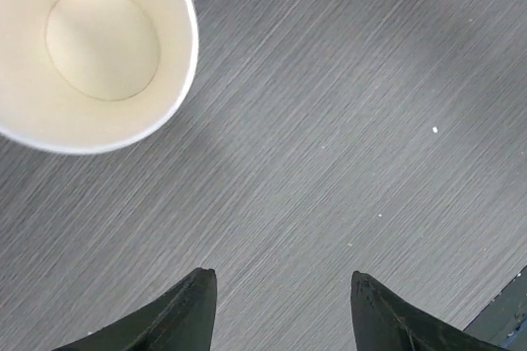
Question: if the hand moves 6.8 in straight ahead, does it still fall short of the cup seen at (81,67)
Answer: no

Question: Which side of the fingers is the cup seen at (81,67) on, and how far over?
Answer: Close to 117 mm left.

